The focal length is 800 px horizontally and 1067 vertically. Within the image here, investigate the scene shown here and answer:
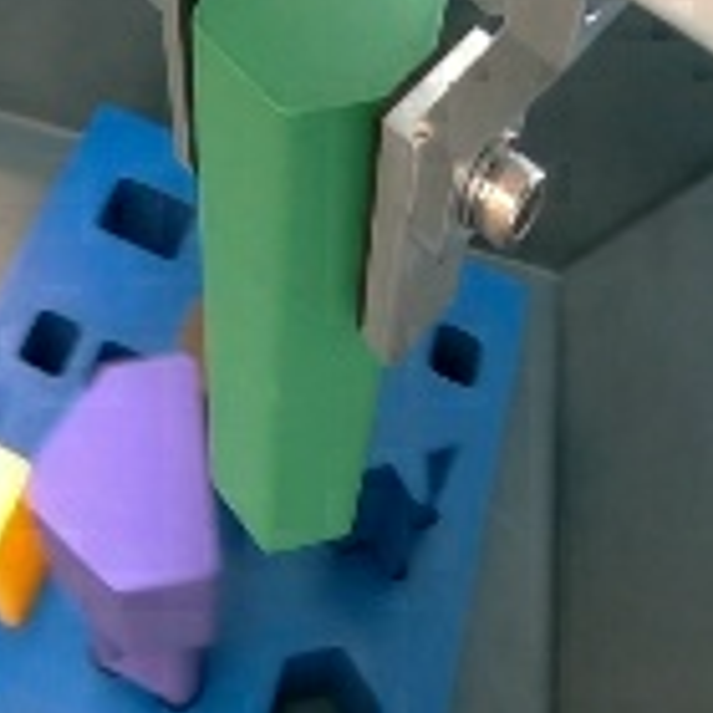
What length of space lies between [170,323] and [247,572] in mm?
97

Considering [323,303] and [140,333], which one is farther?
[140,333]

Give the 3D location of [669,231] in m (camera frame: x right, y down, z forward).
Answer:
(0.158, -0.048, 0.422)

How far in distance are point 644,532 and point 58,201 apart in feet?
0.963

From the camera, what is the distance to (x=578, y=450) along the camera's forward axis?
405 millimetres

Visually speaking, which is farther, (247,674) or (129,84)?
(129,84)

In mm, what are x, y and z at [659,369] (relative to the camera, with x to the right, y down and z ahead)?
(141, 5, 391)

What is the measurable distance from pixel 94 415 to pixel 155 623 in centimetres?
4.7

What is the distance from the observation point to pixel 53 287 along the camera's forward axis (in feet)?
1.158

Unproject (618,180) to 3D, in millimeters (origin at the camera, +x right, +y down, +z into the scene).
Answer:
(137, -69, 435)

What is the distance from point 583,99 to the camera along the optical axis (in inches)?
16.27

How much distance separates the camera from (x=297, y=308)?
0.451 ft

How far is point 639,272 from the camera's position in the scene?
42.5 cm

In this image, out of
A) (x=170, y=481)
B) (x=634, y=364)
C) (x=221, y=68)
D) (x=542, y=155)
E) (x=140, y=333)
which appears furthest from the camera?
(x=542, y=155)

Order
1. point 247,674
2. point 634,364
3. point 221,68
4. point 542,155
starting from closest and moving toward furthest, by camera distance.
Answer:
point 221,68 → point 247,674 → point 634,364 → point 542,155

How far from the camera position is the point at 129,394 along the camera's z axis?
8.75 inches

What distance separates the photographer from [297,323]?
0.140m

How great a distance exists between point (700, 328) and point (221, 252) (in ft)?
0.995

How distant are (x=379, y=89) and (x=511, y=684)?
0.288 metres

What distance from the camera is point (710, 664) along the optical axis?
31.8 centimetres

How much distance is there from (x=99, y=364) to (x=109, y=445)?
0.140 metres

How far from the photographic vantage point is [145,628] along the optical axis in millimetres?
217

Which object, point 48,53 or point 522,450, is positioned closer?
point 522,450
